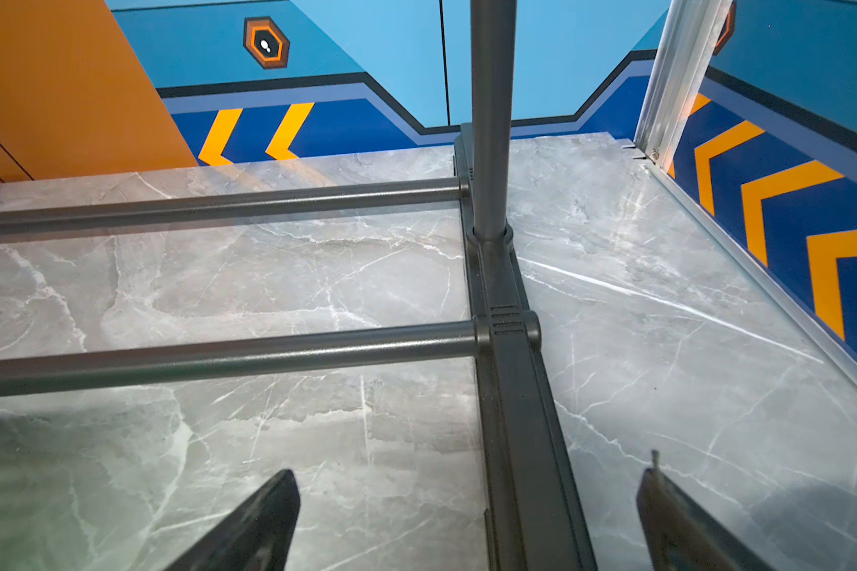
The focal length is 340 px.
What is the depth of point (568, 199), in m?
0.338
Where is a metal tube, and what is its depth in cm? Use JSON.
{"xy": [496, 121], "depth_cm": 18.6}
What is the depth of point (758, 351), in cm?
21.4
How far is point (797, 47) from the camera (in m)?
0.286
